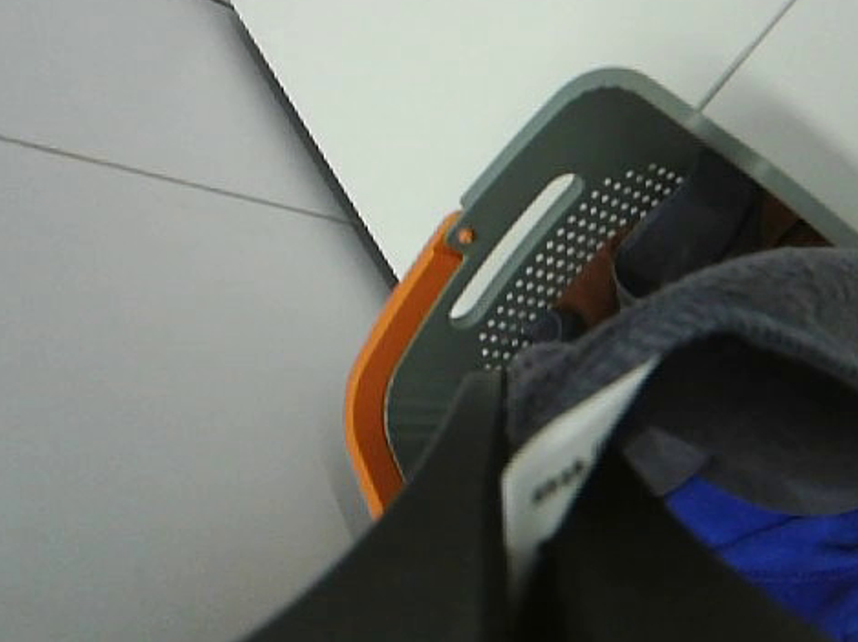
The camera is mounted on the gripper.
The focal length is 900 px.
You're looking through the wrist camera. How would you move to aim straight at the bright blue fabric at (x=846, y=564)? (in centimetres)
Pointing the fingers straight at the bright blue fabric calls for a shift of 15.9 centimeters to the right and 24.1 centimeters down.
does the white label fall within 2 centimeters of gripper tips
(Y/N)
N
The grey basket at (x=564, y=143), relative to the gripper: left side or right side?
To reach the grey basket, the hand has to go right.
